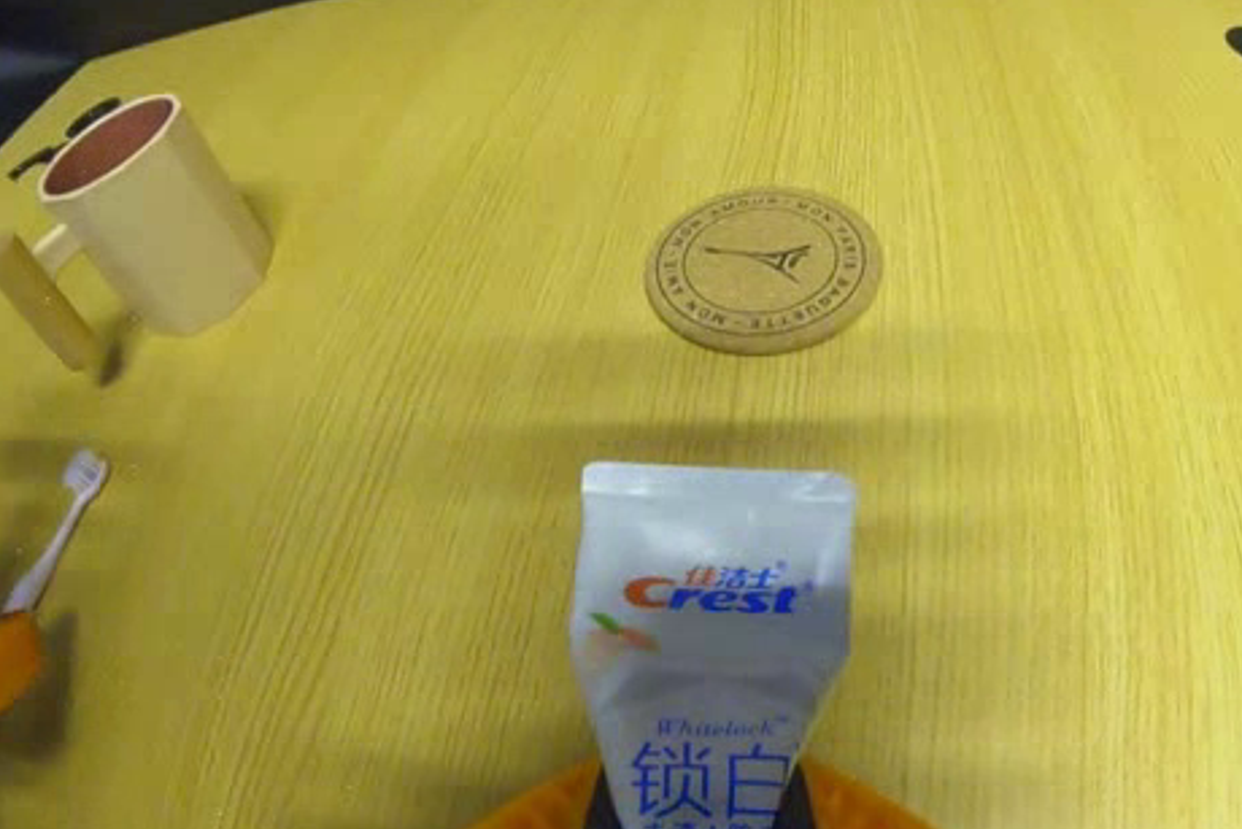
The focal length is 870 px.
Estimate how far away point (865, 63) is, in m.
0.418
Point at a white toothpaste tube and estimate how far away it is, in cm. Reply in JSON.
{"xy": [716, 546], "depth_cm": 13.3}
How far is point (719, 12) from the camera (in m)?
0.475
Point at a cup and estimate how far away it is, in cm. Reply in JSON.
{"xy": [139, 203], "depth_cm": 31.0}
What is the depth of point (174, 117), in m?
0.312
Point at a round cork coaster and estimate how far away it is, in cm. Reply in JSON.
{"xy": [762, 263], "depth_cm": 33.7}
